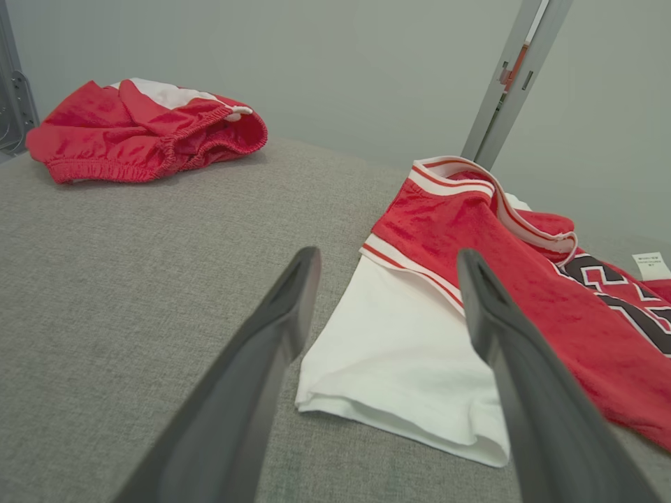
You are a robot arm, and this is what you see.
From the lens, the surface at (328, 212) is about 12.1 inches away.
A string stretched from the surface at (434, 321) to the surface at (328, 212) would measure 5.5 inches.
A straight line from the surface at (222, 472) to the surface at (140, 385) would be 5.7 inches long.
Relative to the camera, the surface at (222, 472) sits at a depth of 2.3 inches.
Relative to the camera, the surface at (637, 204) sits at a depth of 26.9 inches.
The distance between the lens and the surface at (140, 385) is 7.0 inches.
